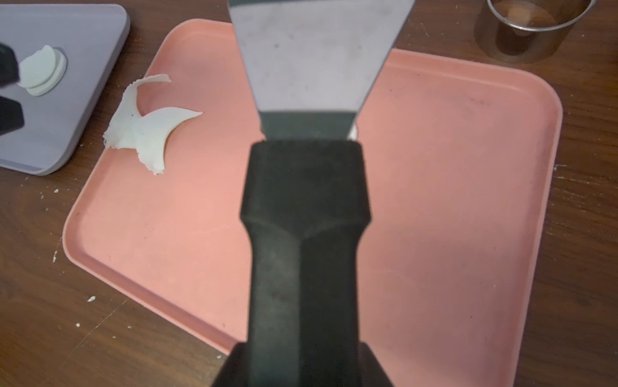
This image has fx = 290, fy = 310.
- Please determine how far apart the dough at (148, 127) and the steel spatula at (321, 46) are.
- 299 millimetres.
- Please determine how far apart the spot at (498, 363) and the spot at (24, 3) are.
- 754 millimetres.
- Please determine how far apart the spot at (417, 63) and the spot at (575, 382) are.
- 253 millimetres.
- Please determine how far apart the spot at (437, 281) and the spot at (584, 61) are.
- 223 millimetres.
